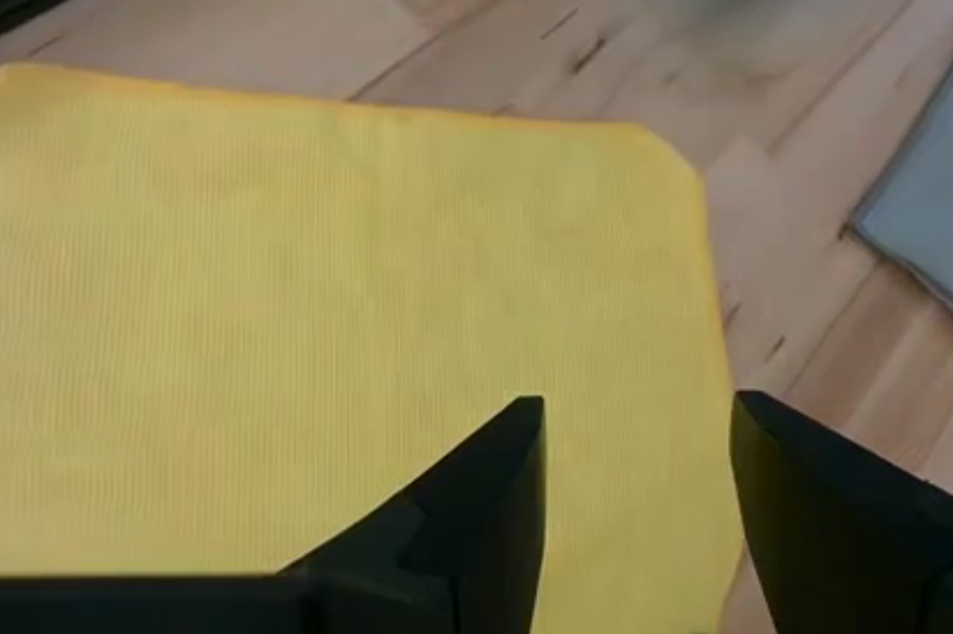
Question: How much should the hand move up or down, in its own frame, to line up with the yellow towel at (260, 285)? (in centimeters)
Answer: 3.7 down

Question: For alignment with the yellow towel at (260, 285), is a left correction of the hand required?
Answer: Yes

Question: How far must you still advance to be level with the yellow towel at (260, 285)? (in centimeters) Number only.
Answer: 17.0

